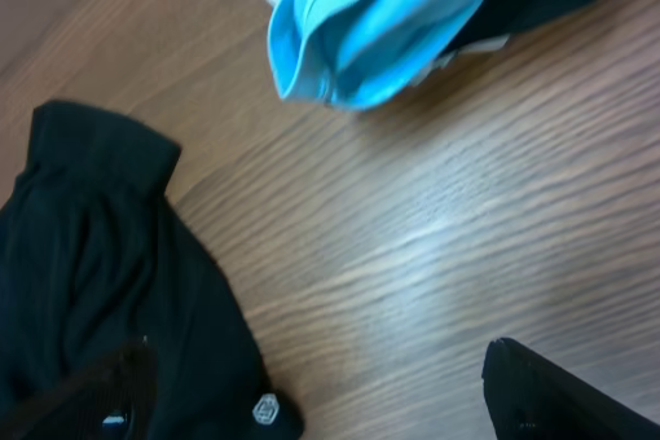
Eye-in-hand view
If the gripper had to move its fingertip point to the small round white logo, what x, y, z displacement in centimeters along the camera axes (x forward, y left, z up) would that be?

(20.5, 3.7, -11.0)

